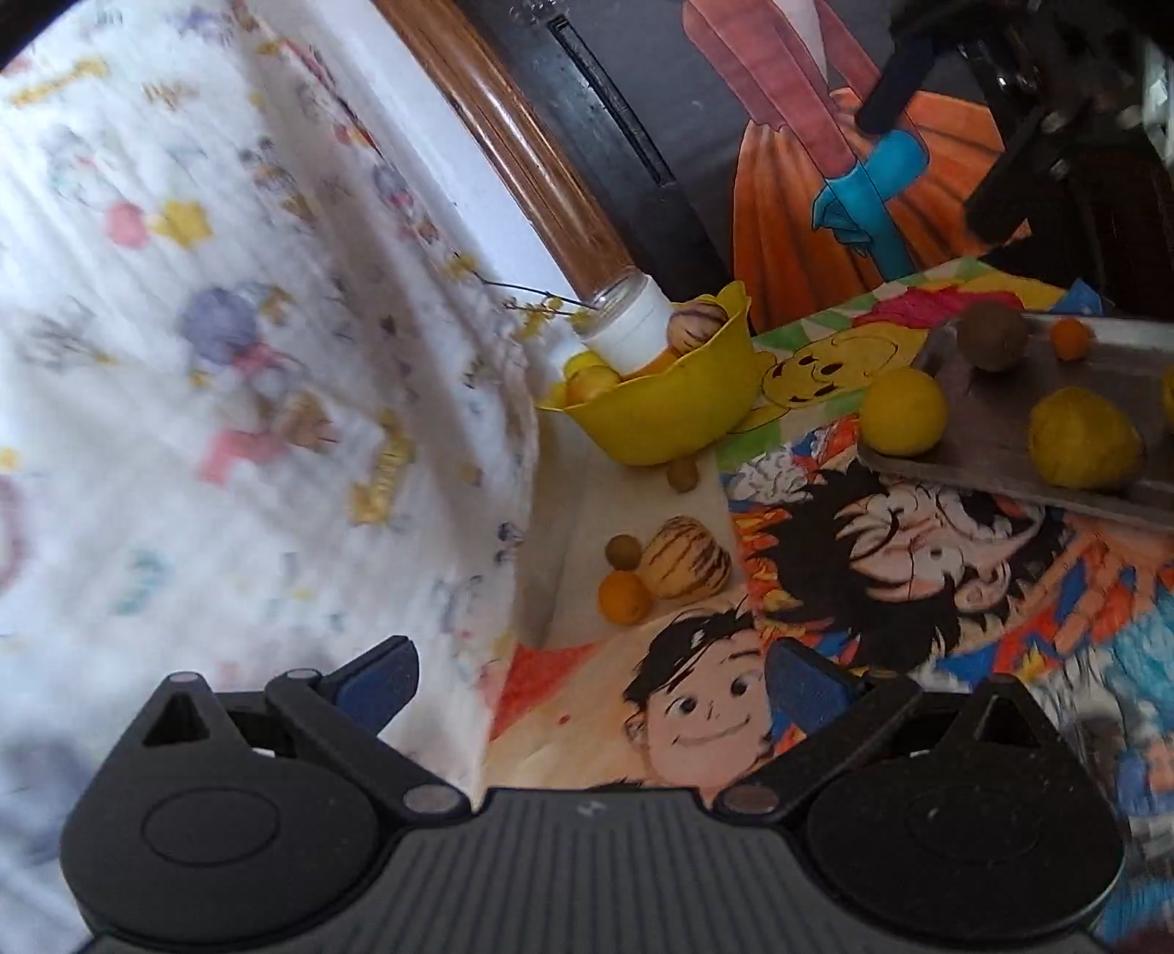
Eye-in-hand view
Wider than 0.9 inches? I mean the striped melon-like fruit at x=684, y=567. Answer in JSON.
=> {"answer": true}
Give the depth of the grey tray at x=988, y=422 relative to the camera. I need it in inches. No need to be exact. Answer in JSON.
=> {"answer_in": 11}
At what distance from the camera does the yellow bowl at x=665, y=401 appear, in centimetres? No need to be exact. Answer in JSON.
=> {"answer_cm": 42}
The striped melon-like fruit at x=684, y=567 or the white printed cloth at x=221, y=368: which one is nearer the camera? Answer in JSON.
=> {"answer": "white printed cloth"}
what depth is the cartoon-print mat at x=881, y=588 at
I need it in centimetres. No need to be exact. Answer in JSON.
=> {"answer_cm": 25}
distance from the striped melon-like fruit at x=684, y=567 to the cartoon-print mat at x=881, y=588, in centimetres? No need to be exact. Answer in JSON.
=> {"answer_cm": 11}
